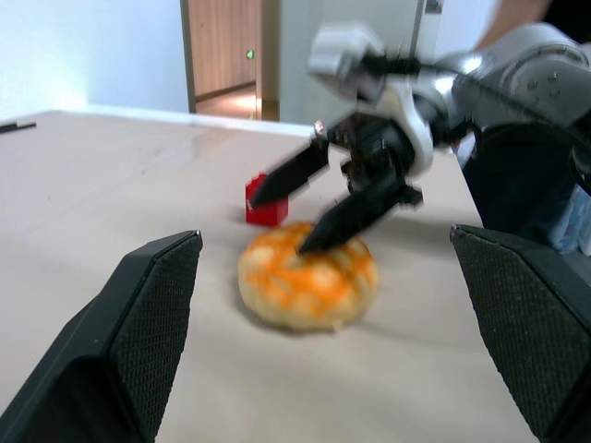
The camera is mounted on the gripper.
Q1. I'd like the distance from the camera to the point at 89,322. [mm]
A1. It's 61 millimetres away.

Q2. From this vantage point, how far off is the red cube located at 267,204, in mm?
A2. The depth is 286 millimetres.

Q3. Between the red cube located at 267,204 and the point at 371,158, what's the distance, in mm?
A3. ~95 millimetres

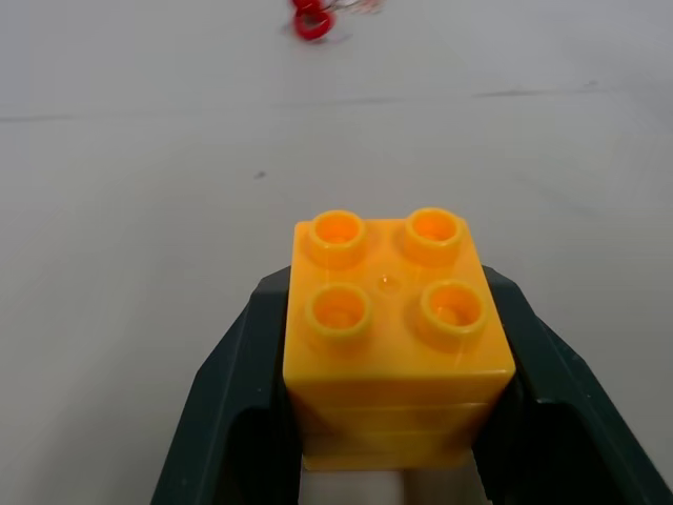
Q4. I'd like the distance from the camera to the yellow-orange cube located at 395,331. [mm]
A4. It's 64 millimetres away.

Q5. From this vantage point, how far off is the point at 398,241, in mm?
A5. The depth is 77 millimetres.

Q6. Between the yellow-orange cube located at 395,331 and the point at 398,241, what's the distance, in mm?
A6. ~19 millimetres

